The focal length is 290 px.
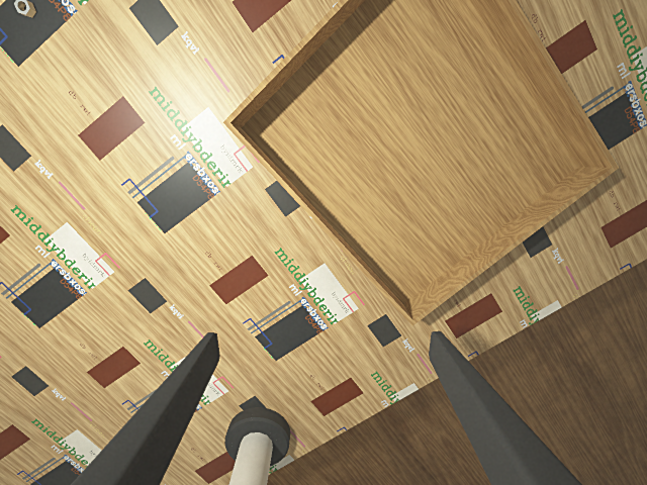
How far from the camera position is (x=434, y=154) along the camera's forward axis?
0.33 meters

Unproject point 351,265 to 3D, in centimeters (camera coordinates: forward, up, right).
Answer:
(36.4, -2.8, 3.4)

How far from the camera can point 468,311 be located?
1.257 ft

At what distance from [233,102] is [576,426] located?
5.853ft

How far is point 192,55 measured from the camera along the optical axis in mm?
303

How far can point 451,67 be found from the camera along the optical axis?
0.31m

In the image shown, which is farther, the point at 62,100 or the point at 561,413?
the point at 561,413

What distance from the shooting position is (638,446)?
1.30 meters

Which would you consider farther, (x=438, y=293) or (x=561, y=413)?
(x=561, y=413)

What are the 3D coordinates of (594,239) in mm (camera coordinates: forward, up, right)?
(361, 3, 332)

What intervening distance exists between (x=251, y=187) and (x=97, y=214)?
183 mm

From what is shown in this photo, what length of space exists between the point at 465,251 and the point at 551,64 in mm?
199

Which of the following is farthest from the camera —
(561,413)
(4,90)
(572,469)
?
(572,469)

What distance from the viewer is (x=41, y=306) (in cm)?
37.2

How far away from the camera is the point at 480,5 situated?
0.935ft

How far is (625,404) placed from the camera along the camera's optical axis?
4.062ft

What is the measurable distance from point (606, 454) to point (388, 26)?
6.361 ft
